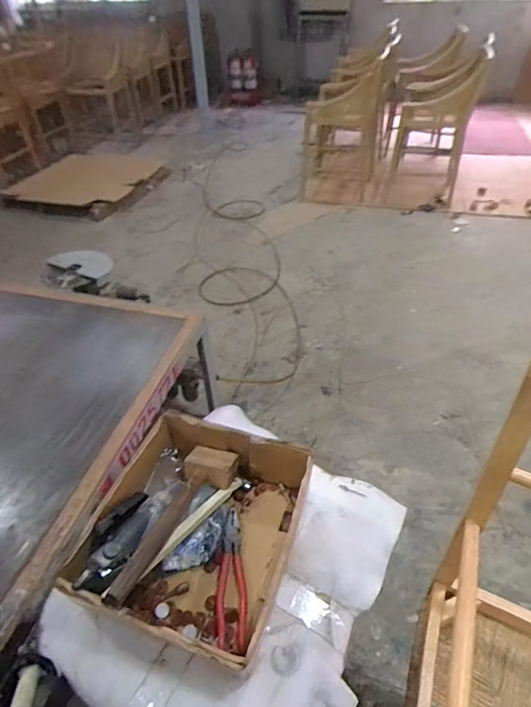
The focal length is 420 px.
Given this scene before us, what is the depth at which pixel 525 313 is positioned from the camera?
2.22 metres

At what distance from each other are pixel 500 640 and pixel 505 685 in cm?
6.4

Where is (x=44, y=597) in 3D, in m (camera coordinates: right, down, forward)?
(-0.354, 0.392, 0.679)

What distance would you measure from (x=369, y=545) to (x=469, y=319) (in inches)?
70.71

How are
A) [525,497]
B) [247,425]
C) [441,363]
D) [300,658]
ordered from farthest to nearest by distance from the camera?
[441,363] > [525,497] > [247,425] > [300,658]

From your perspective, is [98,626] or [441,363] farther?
[441,363]

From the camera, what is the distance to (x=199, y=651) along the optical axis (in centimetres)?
51.2

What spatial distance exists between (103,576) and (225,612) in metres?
0.19

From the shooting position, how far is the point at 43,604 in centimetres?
67.2

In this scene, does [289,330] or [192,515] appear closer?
[192,515]

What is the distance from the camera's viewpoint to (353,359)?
203.0cm

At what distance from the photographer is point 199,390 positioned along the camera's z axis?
1569 millimetres

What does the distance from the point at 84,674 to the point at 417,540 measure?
1149 millimetres

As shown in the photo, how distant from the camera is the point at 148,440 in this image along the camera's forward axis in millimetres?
736

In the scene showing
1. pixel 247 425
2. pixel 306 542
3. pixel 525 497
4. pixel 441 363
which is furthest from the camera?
pixel 441 363

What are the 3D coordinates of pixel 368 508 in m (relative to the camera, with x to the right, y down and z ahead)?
(0.192, 0.290, 0.793)

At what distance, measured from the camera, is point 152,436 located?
0.74 metres

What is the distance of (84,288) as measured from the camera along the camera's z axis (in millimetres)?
1246

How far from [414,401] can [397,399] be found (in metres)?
0.07

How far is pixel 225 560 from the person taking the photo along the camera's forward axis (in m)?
0.67

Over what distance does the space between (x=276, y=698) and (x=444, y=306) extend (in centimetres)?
213.1

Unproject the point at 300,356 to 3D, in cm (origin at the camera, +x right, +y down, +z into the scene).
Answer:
(17.0, 1.6, 203.2)

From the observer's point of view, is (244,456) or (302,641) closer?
(302,641)
